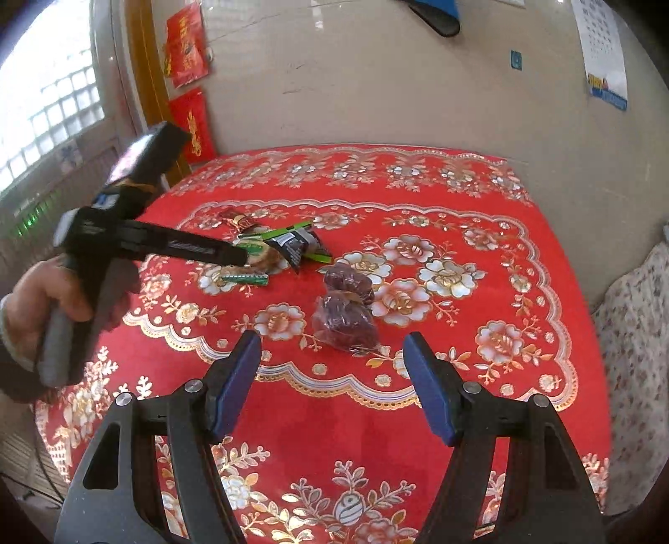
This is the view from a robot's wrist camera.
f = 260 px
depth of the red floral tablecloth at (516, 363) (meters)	0.166
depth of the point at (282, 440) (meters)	0.155
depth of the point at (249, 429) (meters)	0.162
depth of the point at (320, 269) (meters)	0.277
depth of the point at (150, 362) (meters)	0.208
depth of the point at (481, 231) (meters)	0.292
